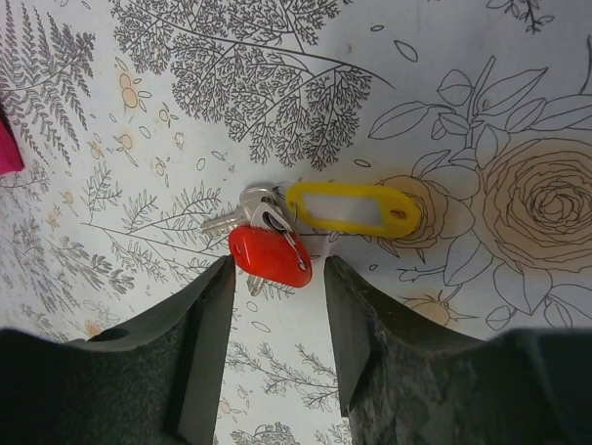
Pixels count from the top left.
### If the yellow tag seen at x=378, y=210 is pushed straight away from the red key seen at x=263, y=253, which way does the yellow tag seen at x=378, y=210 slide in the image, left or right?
Right.

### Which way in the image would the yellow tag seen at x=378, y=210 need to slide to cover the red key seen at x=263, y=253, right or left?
Left.

